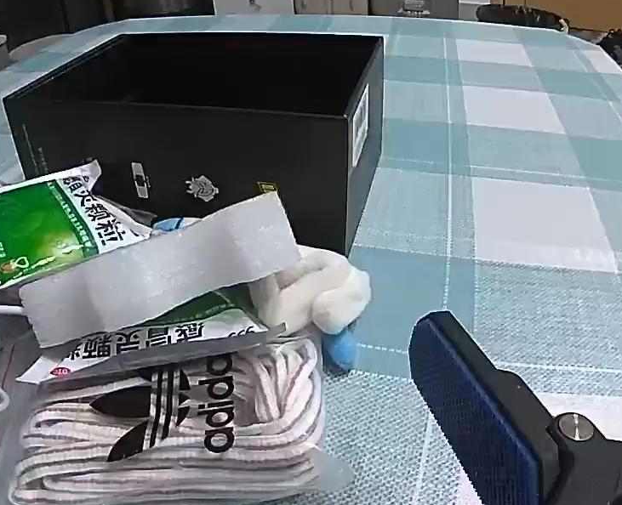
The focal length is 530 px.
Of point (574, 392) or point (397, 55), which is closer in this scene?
point (574, 392)

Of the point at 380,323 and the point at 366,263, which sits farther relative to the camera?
the point at 366,263

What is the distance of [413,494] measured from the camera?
0.150 m

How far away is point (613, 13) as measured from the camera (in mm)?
2032

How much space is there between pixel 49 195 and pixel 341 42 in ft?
0.589

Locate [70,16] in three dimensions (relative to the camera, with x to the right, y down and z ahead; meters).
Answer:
(-1.076, -1.072, 2.022)

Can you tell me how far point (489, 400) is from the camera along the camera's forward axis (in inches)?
3.33

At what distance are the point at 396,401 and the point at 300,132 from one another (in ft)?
0.345

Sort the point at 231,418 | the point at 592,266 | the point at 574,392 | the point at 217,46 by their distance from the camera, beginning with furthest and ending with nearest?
the point at 217,46 → the point at 592,266 → the point at 574,392 → the point at 231,418

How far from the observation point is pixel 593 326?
0.199 meters

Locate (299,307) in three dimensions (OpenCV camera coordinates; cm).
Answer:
(-0.4, 1.9, 18.0)

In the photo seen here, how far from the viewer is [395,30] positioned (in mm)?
547

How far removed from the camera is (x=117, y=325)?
0.146 meters

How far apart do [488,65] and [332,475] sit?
41.2cm

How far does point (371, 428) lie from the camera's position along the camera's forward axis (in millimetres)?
170

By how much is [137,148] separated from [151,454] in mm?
138

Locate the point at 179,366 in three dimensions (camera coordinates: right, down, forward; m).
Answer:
(-0.040, 0.037, 0.159)

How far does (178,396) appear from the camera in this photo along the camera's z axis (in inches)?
5.94

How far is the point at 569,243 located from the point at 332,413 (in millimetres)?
151

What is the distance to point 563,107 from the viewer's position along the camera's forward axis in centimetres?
37.3

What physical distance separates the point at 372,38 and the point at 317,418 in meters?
0.210

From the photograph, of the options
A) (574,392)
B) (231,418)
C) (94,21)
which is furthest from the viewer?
(94,21)

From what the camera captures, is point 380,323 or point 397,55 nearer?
point 380,323
